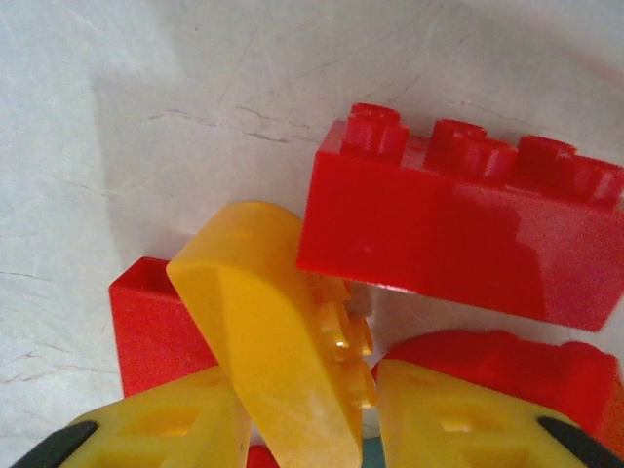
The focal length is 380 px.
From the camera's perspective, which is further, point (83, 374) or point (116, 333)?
point (83, 374)

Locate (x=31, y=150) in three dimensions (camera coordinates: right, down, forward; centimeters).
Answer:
(-6.8, -2.1, 9.3)

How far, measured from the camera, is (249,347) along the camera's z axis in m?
0.070

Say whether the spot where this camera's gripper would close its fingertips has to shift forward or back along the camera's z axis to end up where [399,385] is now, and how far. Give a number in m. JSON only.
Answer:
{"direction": "back", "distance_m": 0.017}

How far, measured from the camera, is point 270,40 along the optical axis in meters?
0.076

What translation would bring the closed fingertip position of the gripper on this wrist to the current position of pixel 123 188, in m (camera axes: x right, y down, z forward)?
(-0.047, -0.047, 0.001)

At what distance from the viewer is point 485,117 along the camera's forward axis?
0.076m

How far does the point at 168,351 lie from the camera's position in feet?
0.306

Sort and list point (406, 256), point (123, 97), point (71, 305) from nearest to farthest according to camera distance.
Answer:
point (406, 256) < point (123, 97) < point (71, 305)

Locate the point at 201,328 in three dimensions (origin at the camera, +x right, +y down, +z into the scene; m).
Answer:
(-0.019, 0.017, 0.070)

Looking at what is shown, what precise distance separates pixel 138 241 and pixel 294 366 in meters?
0.056

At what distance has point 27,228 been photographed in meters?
0.103

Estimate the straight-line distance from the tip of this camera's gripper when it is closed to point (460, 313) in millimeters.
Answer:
40

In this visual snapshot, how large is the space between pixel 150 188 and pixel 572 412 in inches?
3.93

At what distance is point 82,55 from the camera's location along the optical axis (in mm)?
82

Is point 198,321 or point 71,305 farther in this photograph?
point 71,305

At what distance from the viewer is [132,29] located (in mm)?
79

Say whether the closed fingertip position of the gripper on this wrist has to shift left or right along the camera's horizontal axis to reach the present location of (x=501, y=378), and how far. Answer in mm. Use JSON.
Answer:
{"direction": "right", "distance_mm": 37}

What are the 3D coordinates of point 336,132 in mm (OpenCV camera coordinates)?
(5, -18, 68)

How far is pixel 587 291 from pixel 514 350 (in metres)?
0.028

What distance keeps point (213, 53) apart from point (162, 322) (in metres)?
0.061

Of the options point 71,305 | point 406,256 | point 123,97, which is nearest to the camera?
point 406,256

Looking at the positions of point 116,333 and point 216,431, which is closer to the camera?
point 216,431

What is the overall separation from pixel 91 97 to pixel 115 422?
0.068 metres

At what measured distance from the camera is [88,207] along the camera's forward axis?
0.098 metres

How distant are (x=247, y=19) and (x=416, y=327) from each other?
0.082 m

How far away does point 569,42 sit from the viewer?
6.9cm
